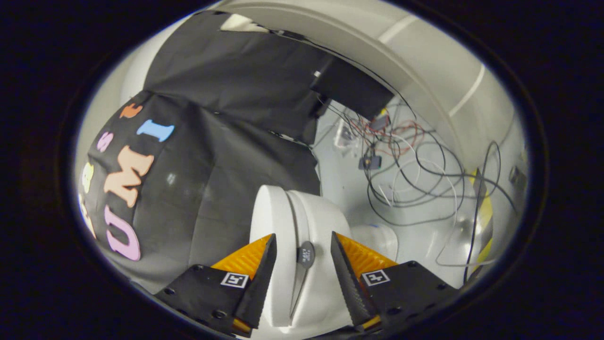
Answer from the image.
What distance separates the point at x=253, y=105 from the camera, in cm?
The camera is 87.9 cm from the point at x=253, y=105.
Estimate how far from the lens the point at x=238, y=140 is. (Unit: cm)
I'd say 90.9 cm.
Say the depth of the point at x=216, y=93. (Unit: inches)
29.9 in from the camera.
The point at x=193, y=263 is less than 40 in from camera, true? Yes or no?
Yes
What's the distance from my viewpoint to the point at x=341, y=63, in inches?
Close to 14.5 in.
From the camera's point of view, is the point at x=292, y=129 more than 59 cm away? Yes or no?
Yes
